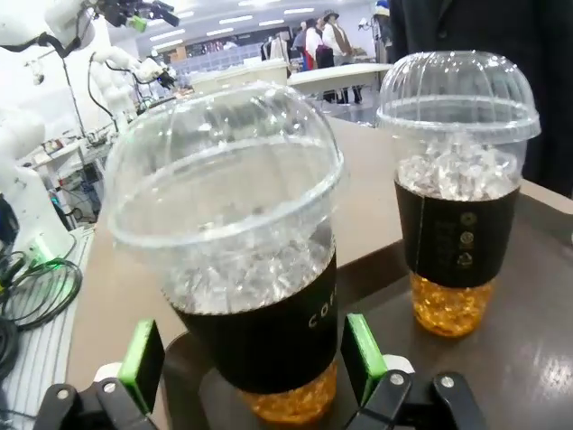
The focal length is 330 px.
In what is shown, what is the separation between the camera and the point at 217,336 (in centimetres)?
10.9

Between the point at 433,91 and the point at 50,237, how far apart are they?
88.1cm

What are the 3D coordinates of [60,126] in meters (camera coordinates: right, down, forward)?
(-1.732, -0.689, 2.029)

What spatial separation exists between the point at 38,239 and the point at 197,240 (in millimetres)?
840

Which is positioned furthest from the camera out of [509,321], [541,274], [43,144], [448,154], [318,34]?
[318,34]

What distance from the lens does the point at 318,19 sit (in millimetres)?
5488

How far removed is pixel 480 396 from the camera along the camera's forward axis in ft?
0.507

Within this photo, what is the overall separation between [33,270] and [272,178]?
33.68 inches

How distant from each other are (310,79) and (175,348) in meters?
2.109

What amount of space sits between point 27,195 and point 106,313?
1.893 feet

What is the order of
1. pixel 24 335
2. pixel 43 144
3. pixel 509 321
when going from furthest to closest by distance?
pixel 43 144 > pixel 24 335 > pixel 509 321

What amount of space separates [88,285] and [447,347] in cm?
38.7

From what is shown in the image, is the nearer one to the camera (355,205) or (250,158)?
(250,158)

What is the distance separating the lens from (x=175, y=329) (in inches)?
10.34

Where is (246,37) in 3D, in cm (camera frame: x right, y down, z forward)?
(-81.6, -366.6, 604.1)

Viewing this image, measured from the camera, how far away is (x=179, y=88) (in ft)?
8.677

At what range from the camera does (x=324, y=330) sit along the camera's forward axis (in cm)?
12.7

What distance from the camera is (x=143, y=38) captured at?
537.3 cm

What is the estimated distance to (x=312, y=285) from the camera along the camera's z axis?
108mm

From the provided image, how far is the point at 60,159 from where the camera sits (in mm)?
2053

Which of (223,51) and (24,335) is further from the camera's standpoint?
(223,51)

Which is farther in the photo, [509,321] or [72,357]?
[72,357]

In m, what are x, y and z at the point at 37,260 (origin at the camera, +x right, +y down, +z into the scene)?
(-0.637, 0.112, 0.657)
